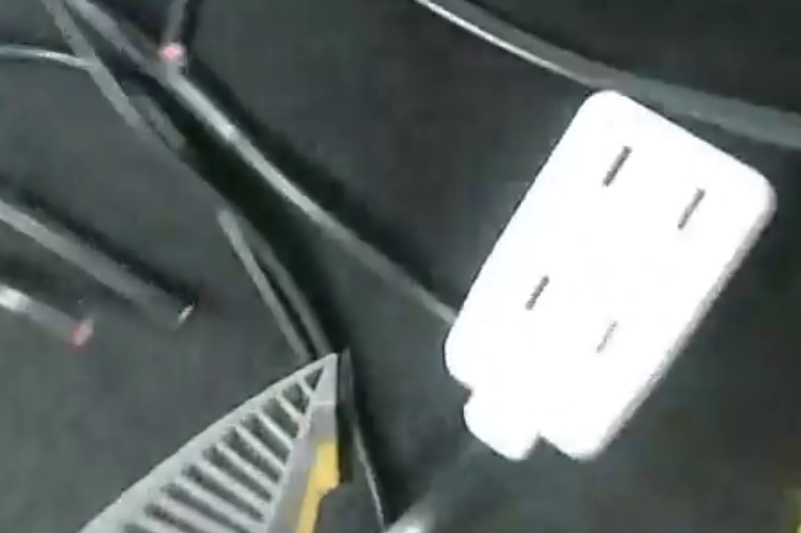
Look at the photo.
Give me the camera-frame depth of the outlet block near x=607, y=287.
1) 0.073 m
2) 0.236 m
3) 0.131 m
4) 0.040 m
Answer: 3
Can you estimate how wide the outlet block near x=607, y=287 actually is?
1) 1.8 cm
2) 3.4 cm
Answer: 2
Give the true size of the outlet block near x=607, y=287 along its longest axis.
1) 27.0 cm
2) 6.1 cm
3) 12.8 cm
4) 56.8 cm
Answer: 2
